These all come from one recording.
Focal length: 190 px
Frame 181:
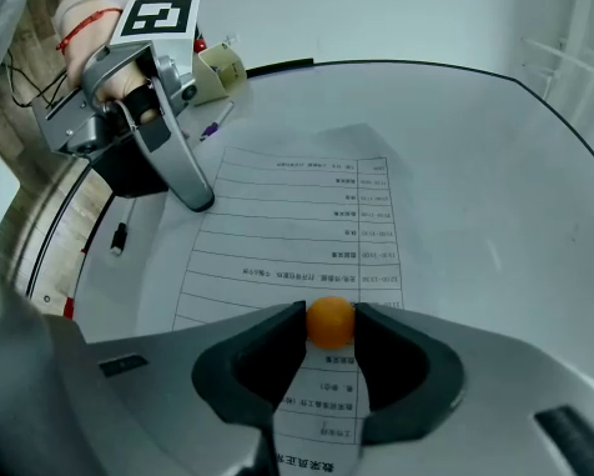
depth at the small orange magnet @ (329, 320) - 11cm.
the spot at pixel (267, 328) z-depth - 8cm.
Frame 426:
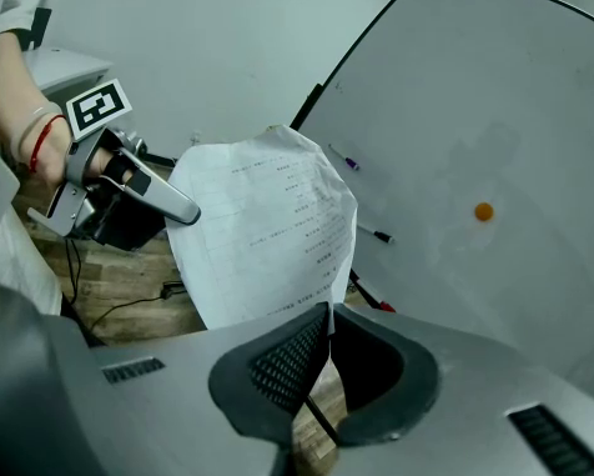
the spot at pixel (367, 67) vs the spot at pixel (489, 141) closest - The spot at pixel (489, 141).
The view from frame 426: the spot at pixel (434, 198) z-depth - 29cm.
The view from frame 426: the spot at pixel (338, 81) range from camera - 45cm.
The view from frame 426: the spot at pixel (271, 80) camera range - 145cm.
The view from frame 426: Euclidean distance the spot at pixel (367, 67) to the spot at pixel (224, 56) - 158cm.
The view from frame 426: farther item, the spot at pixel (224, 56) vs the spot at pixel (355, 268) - The spot at pixel (224, 56).
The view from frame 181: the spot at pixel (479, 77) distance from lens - 21cm.
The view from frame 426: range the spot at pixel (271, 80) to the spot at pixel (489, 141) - 191cm.
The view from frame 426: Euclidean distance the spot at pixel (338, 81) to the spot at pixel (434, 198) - 46cm.
